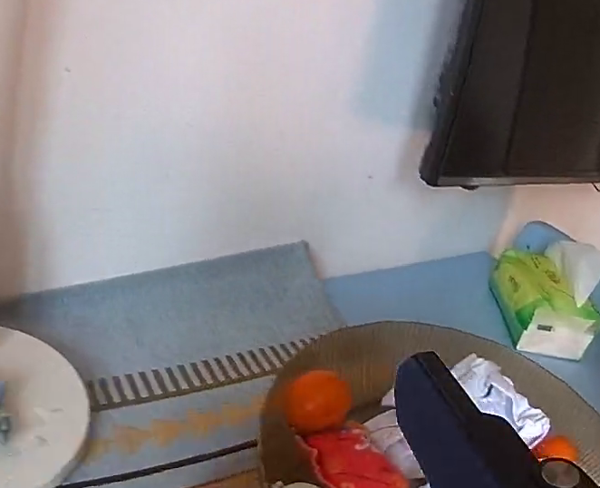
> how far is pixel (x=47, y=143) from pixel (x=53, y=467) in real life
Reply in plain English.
~218 millimeters
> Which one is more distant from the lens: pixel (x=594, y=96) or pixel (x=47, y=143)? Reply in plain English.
I think pixel (x=594, y=96).
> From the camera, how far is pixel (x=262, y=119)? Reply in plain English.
Roughly 449 millimeters from the viewpoint.
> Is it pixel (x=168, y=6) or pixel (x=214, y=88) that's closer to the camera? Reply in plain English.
Pretty sure it's pixel (x=168, y=6).
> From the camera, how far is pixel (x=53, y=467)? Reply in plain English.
285 millimeters from the camera.
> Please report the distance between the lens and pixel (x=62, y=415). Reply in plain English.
Around 321 millimeters.
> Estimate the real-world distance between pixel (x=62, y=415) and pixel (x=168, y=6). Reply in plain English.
Straight line: 285 millimeters.
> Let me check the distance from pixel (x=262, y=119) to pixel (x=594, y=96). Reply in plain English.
Around 389 millimeters, point to point.
